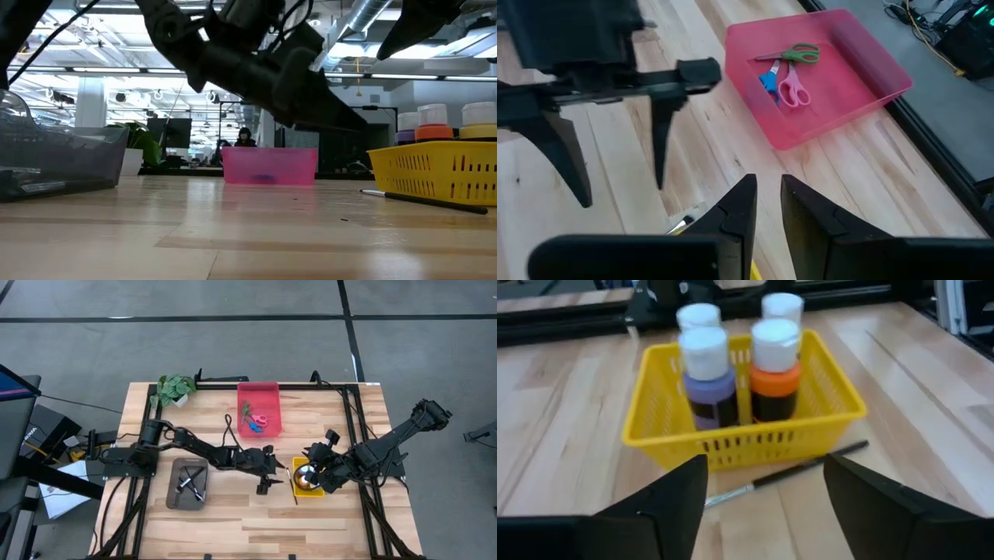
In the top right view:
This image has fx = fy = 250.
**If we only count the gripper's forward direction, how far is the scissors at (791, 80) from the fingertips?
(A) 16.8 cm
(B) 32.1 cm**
B

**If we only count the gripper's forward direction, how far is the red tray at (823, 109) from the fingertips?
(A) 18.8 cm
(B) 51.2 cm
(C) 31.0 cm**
C

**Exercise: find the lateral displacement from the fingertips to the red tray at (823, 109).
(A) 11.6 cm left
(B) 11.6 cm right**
B

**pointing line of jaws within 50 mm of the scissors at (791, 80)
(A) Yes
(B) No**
B

